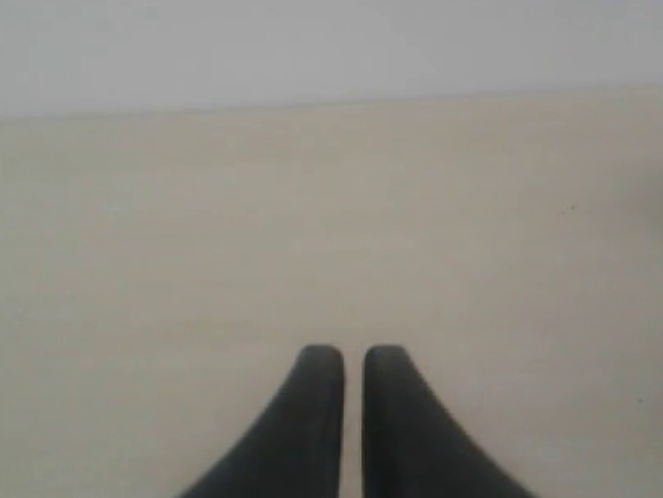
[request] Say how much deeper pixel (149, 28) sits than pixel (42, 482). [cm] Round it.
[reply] That's about 27cm.
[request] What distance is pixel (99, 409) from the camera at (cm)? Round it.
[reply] About 40cm from the camera.
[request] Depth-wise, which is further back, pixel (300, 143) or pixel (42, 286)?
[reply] It would be pixel (300, 143).
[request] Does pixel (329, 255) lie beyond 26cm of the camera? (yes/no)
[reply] yes
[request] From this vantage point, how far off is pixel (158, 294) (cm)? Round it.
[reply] I'd estimate 47cm.
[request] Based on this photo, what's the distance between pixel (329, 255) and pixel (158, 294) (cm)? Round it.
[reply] It comes to 10cm.
